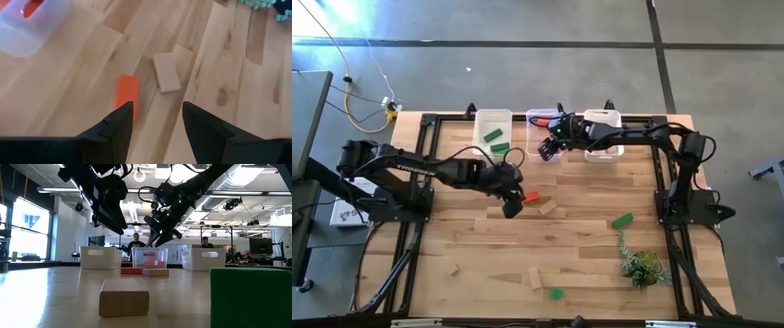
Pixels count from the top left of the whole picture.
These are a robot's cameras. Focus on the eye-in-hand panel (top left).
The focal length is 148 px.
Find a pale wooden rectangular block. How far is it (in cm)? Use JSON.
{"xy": [166, 72], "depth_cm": 22.5}
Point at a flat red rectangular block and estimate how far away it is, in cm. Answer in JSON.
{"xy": [127, 92], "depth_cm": 20.0}
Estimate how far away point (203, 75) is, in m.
0.25
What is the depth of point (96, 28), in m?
0.23
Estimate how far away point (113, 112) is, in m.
0.08
